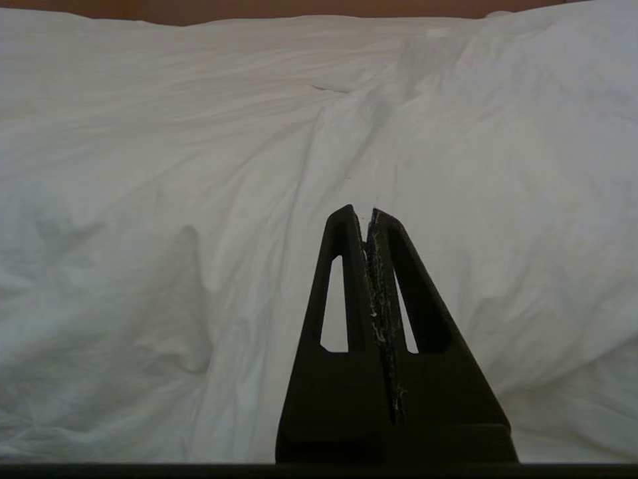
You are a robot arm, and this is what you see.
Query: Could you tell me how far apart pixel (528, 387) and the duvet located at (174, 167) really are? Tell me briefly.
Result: distance from pixel (528, 387) to the duvet located at (174, 167) is roughly 39.0 centimeters
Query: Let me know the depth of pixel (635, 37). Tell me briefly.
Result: Pixel (635, 37) appears at a camera distance of 45.5 centimeters.
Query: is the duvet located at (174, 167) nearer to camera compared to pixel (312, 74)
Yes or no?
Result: Yes.
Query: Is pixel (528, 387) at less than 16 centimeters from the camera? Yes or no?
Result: No.
